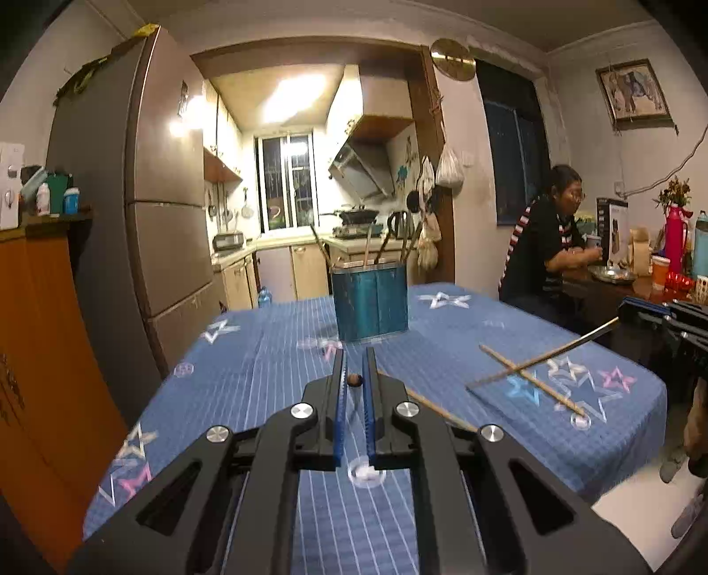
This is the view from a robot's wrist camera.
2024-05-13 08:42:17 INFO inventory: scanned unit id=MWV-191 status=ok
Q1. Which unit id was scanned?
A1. The scanned unit id was MWV-191.

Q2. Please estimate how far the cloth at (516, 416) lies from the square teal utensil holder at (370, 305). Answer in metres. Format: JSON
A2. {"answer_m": 0.32}

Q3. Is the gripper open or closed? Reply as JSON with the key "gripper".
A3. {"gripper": "open"}

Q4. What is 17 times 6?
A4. It's 102.

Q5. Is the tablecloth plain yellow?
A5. No, it's blue with stars.

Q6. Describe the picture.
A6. A gripper reaches over a table with a patterned blue cloth, some sticks and a teal container, with a kitchen behind and a person seated at another table on the right.

